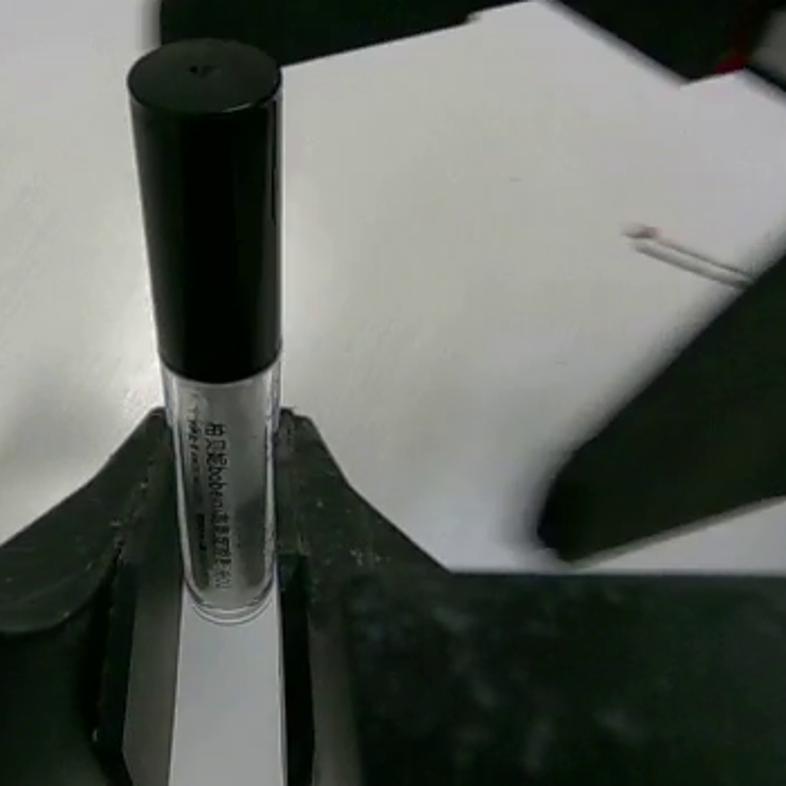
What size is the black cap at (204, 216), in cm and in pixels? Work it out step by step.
Actual size ≈ 3.8 cm
Opposite edges: (204, 41), (204, 380)
Apparent size = 380 − 41 = 339 px
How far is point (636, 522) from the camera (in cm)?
7.7
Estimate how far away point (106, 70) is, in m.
0.453
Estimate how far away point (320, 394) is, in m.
0.431
